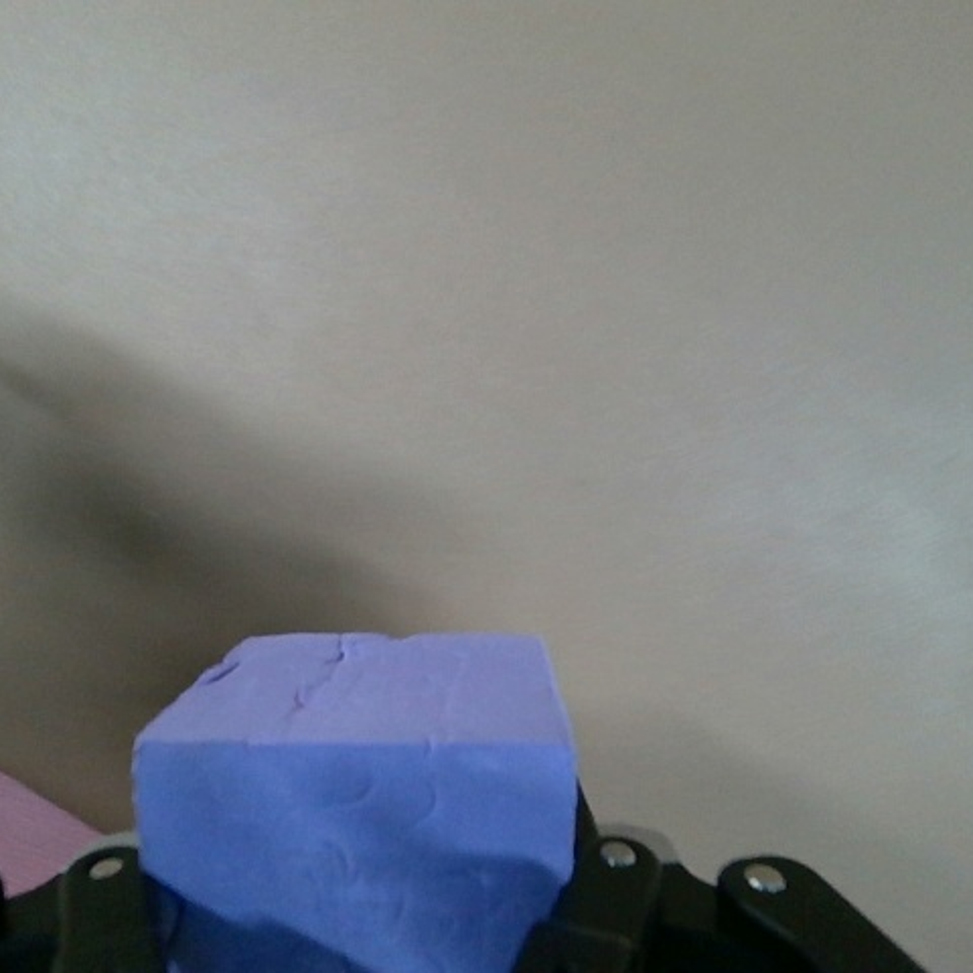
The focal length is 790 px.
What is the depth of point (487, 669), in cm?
13.9
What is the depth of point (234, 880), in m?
0.11
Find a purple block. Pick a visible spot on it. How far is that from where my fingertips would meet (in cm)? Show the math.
Where the fingertips would meet: pixel (391, 775), depth ~ 16.4 cm
Purple block: pixel (359, 799), depth ~ 10.6 cm
Forward = object depth - fingertip depth = 10.6 - 16.4 = -5.8 cm
Right of the fingertips ~ 0.0 cm
Down from the fingertips ~ -1.8 cm
Straight-line distance = sqrt(forward**2 + right**2 + down**2) = sqrt((-5.8)**2 + 0.0**2 + (-1.8)**2) = 6.1 cm
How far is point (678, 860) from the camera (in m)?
0.25
